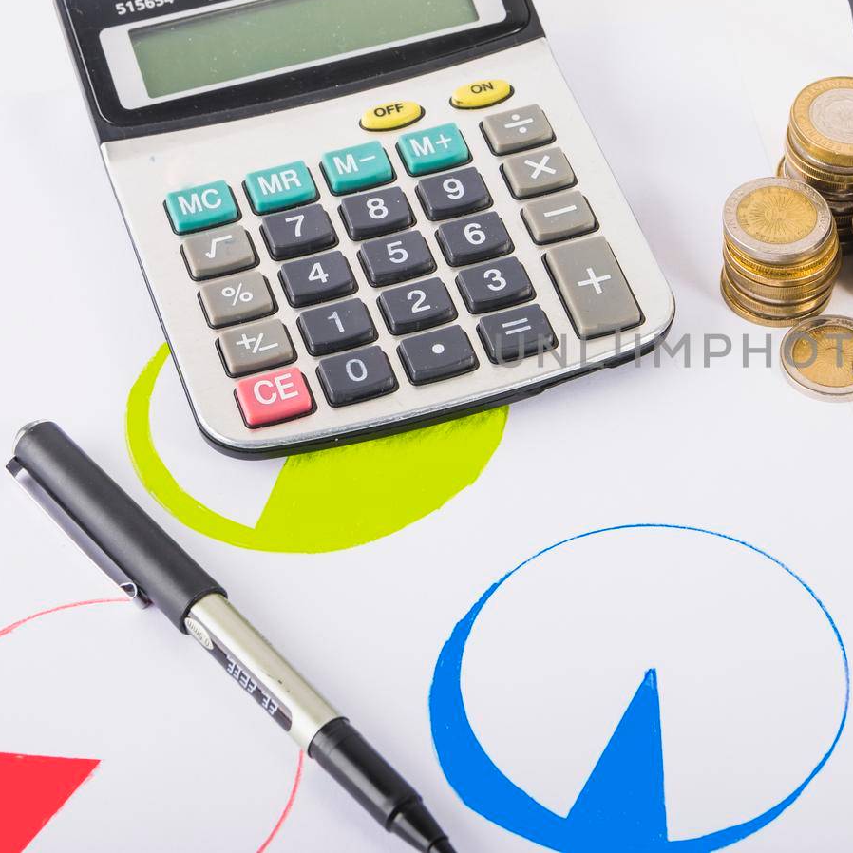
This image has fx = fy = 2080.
Width across the black pen cap at (112, 521), please. (Unit: centimeters)

Approximately 1.4 cm

In the real world, how long is the black pen cap at (112, 521)? (Unit: centimeters)

Approximately 5.1 cm

How long does the pen clip at (76, 533) measure from end to end? (Unit: centimeters)

Approximately 4.2 cm

